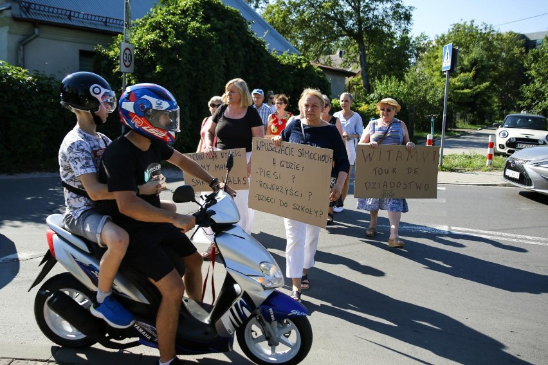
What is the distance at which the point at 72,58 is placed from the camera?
18062mm

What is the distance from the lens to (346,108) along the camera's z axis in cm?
849

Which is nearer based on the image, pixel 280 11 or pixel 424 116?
pixel 424 116

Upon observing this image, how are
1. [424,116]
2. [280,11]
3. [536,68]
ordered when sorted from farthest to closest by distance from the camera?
[280,11] > [424,116] > [536,68]

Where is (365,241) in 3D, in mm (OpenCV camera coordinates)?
(1245, 805, 6723)

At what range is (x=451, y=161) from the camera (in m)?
15.3

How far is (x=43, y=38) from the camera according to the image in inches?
680

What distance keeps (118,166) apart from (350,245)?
4.17 metres

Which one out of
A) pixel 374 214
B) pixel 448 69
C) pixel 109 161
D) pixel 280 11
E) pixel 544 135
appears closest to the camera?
pixel 109 161

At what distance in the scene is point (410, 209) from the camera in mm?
8812

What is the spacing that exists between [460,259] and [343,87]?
36574mm

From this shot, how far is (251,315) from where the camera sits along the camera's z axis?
10.3 feet

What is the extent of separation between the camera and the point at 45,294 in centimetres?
340

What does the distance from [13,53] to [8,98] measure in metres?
7.08

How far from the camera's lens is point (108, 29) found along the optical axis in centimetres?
1878

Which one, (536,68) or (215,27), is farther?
(536,68)

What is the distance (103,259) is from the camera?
303 centimetres

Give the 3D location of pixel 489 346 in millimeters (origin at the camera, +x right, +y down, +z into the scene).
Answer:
(1673, 1269, 3809)

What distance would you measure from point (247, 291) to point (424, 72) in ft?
146

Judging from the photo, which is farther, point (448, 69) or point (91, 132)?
point (448, 69)

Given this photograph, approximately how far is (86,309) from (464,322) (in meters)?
3.07

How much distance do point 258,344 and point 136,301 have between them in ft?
2.83

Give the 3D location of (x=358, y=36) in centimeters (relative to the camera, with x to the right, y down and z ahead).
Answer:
(710, -1228, 4122)
